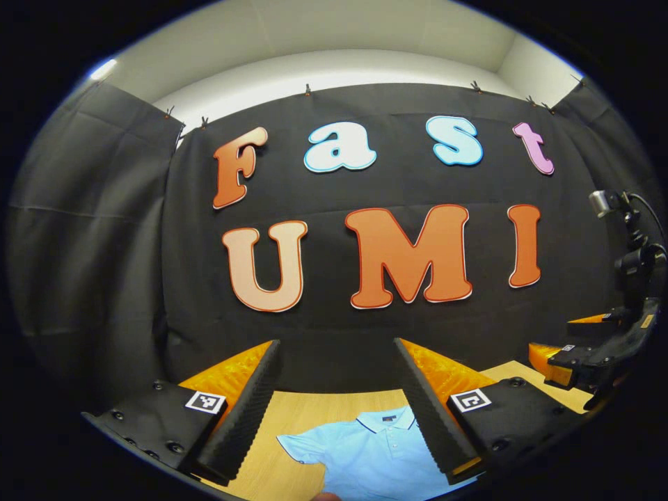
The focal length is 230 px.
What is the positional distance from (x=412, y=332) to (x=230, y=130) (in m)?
1.15

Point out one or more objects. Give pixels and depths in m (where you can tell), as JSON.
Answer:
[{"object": "collar", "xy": [386, 419], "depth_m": 0.434}, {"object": "light blue shirt", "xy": [371, 452]}]

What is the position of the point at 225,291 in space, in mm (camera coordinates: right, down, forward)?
(-367, 158, 681)

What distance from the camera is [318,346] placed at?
0.63 m

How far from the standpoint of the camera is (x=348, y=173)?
2.177 ft

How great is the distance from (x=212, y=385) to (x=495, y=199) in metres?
0.84

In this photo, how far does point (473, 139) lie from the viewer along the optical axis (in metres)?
0.62

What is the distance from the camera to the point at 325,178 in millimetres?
672

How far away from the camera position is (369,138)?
2.231 ft

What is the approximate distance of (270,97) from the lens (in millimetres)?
831

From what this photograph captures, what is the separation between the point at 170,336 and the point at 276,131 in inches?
40.32

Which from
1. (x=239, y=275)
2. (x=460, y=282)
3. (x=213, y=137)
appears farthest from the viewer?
(x=213, y=137)

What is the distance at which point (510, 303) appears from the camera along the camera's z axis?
1.837ft

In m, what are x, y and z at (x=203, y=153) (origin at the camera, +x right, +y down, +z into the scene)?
(-0.593, -0.507, 0.798)

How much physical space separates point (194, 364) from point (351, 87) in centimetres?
147.1

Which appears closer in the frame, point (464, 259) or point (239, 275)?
point (464, 259)

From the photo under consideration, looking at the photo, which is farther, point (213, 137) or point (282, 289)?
point (213, 137)

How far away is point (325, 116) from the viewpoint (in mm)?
731
